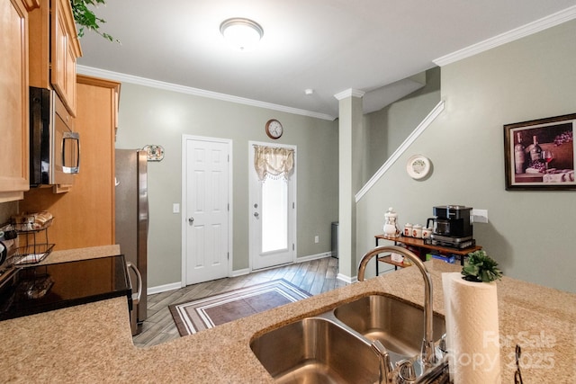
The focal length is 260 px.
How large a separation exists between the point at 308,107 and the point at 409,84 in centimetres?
157

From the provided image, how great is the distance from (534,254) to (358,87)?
2614mm

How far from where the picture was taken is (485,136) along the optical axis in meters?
2.52

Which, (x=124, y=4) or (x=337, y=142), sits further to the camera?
(x=337, y=142)

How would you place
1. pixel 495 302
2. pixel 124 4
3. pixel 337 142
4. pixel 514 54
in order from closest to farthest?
pixel 495 302, pixel 124 4, pixel 514 54, pixel 337 142

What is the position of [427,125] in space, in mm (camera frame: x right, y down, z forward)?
(1556, -740, 2941)

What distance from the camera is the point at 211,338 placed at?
83 cm

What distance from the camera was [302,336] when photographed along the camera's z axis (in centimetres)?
100

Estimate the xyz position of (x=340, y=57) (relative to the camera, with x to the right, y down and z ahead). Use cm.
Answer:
(55, -141, 277)

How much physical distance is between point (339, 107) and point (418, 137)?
1.29m

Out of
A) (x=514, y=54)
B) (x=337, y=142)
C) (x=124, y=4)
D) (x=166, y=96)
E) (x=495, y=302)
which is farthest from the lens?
(x=337, y=142)

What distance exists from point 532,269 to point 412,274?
64.1 inches

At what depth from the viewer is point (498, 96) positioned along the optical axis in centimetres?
245

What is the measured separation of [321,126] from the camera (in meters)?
4.91

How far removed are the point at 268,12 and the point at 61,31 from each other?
4.57 feet

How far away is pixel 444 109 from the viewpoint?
2834 millimetres

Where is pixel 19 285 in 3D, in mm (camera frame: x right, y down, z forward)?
(-1220, 425, 1201)

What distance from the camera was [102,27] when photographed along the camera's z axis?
7.29 feet

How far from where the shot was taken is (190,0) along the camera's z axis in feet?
6.28

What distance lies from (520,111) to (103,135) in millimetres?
3396

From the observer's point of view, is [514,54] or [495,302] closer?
[495,302]

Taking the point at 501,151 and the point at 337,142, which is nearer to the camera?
the point at 501,151

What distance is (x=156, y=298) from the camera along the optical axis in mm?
3232
